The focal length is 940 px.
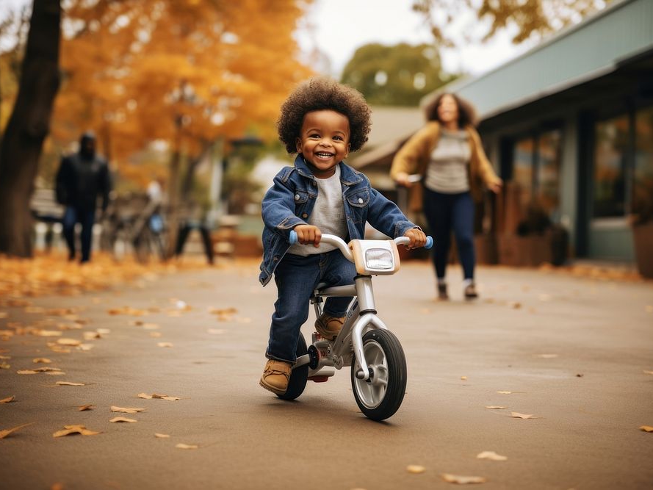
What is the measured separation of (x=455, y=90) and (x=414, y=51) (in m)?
31.5

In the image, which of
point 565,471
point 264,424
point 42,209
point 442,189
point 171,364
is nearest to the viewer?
point 565,471

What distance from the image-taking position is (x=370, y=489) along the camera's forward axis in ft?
9.90

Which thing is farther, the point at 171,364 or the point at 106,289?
the point at 106,289

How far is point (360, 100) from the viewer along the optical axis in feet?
15.2

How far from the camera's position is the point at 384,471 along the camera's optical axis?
325 cm

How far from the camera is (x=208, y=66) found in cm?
2176

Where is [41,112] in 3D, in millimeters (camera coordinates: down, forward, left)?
(-2353, 16655, 5043)

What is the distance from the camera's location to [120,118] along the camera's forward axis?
23547mm

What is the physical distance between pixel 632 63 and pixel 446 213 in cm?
656

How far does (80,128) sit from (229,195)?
74.9 ft

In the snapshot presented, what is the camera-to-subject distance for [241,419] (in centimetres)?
411

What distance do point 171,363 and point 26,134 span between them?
1205 cm

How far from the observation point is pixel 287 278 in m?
4.38

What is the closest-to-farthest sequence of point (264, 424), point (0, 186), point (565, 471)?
point (565, 471)
point (264, 424)
point (0, 186)

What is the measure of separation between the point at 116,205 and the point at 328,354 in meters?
15.7

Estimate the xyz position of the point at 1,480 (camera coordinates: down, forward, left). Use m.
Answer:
(0.77, 3.06, 1.05)

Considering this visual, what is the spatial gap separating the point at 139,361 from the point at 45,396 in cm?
128

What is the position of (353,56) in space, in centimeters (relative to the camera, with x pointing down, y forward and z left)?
(-1220, 6064, -176)

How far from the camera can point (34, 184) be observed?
17.6 m

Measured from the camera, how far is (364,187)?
4.48m

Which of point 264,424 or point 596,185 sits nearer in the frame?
point 264,424

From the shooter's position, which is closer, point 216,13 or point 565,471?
point 565,471
